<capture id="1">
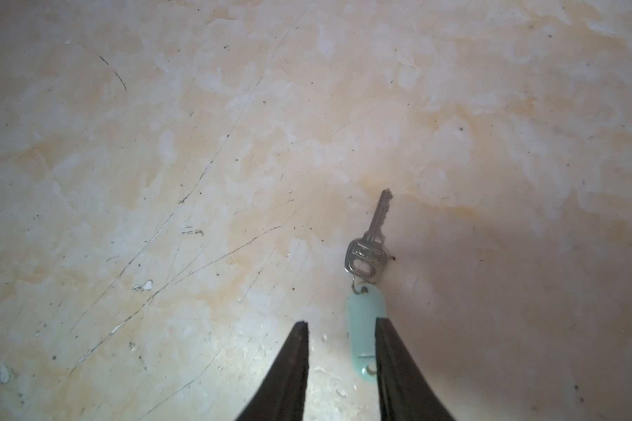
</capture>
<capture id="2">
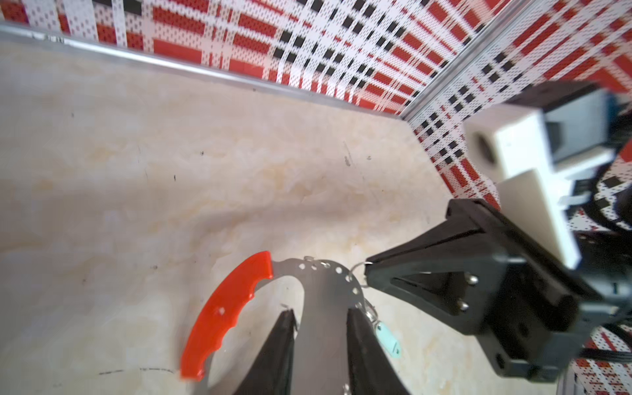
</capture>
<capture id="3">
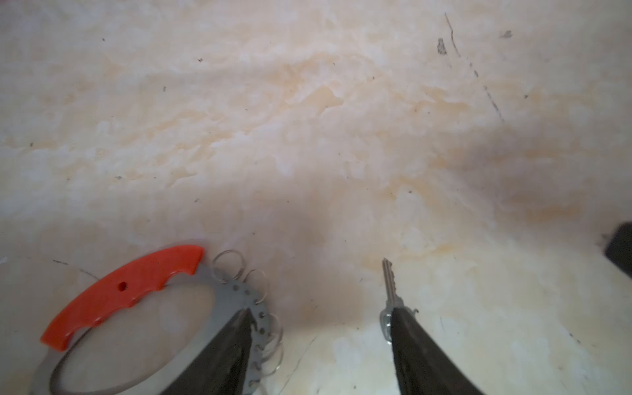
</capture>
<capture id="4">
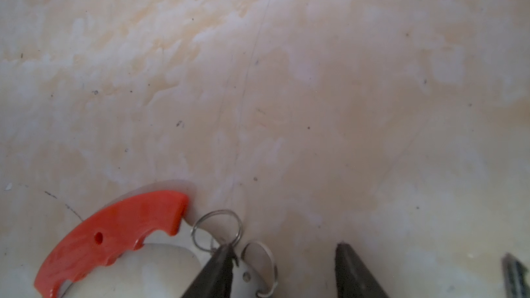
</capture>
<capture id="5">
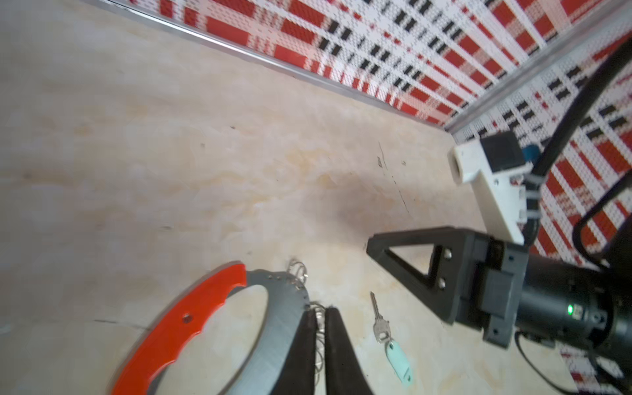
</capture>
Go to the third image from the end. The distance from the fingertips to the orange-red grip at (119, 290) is 16.2 cm.
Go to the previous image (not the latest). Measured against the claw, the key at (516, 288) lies right.
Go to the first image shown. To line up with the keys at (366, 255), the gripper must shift right.
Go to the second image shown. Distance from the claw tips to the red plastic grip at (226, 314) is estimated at 10.1 cm.
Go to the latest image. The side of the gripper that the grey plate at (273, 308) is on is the left.
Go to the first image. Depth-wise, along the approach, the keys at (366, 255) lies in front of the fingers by 5.4 cm.
